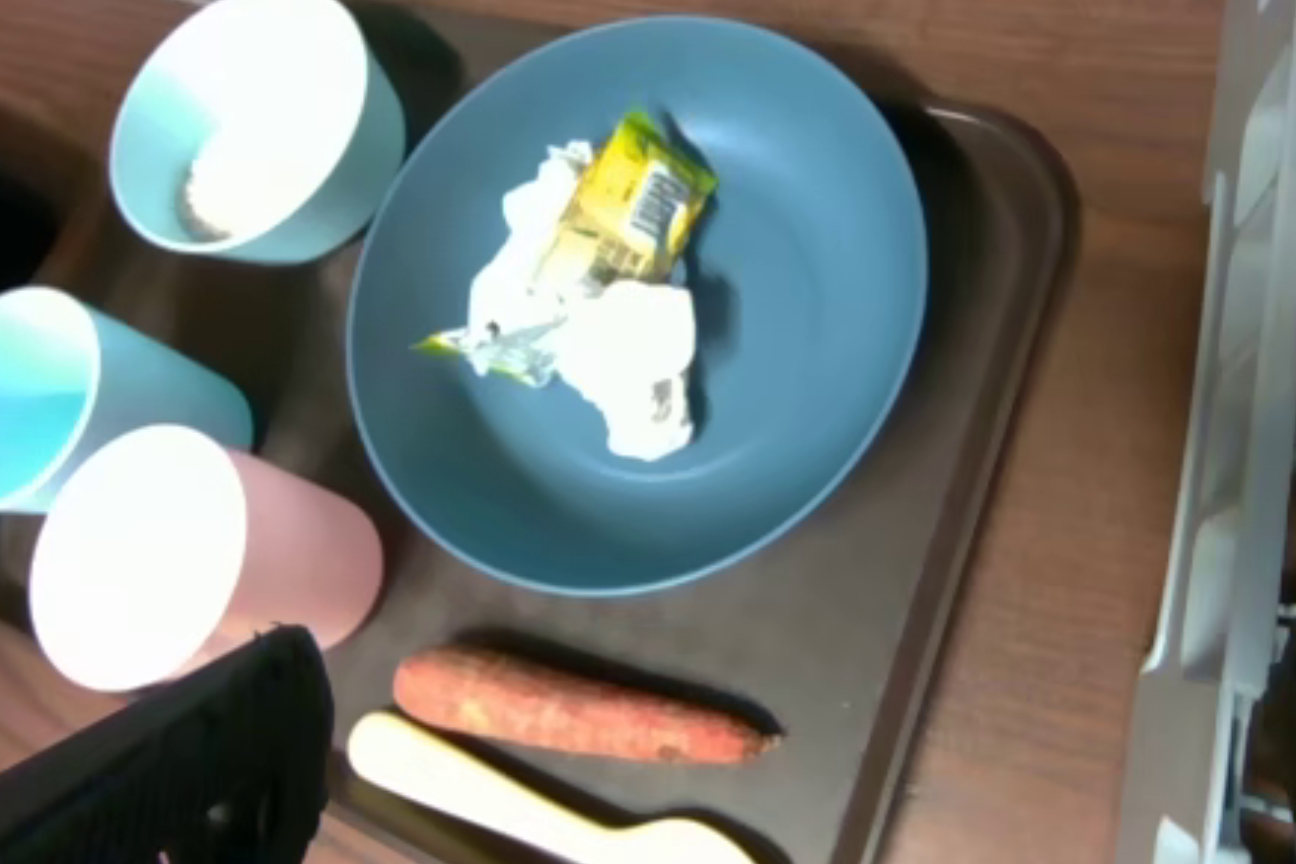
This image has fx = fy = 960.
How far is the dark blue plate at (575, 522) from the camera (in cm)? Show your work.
True size: about 20.0 cm
Opposite edges: (418, 525), (853, 90)
Size in the image = sqrt((853 - 418)^2 + (525 - 90)^2) = 615 px
Depth = focal length * true size / size in the image = 960 * 20.0 / 615 = 31.2 cm
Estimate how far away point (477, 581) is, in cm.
34.7
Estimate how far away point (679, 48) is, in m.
0.349
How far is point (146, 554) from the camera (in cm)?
29.4
